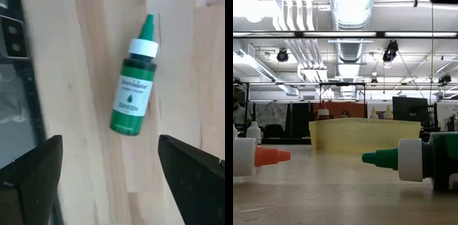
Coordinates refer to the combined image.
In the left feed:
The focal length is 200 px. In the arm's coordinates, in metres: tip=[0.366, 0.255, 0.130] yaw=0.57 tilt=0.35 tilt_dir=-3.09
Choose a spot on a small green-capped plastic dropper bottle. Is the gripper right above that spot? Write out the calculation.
Small green-capped plastic dropper bottle: at (135, 89)
Where the gripper would land: (136, 112)
Error right in the picture ~ -0.003 m
Error up in the picture ~ 0.022 m
Picture right, in the arm's axes = (cos(yaw), sin(yaw)) = (cos(0.57), sin(0.57)) = (0.842, 0.540)
Picture up, in the arm's axes = (-sin(yaw), cos(yaw)) = (-0.540, 0.842)
Move = error right * picture right + error up * picture up = -0.003 * (0.842, 0.540) + 0.022 * (-0.540, 0.842) = (-0.014, 0.017) m
Goal = tip + move = (0.366, 0.255) + (-0.014, 0.017) = (0.352, 0.272) m
Distance to move = sqrt((-0.014)**2 + 0.017**2) = 0.022 m
Lined up (within 0.02 m)? 0.022 >= 0.02, so no
